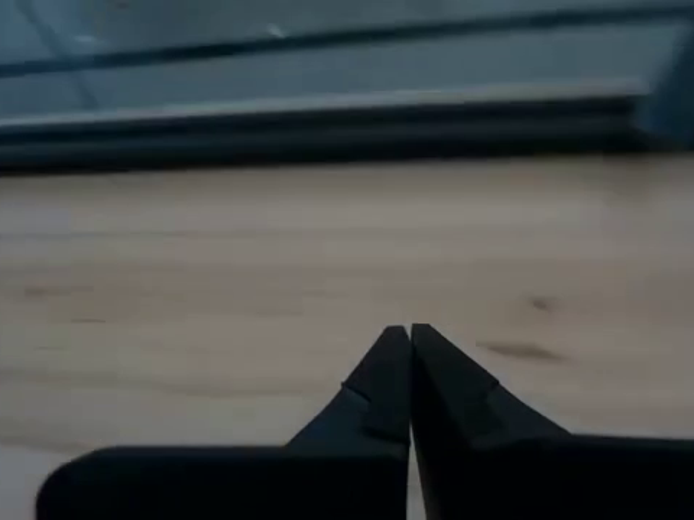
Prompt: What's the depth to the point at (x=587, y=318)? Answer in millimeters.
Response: 174 millimeters

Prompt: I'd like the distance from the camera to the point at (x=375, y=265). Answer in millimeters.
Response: 198 millimeters

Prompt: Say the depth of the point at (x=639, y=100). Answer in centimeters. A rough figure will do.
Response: 18 centimeters

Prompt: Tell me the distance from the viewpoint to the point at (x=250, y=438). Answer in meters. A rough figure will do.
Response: 0.18 meters

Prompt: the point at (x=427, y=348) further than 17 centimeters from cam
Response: no

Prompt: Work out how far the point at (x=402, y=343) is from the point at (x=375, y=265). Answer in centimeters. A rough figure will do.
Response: 11 centimeters

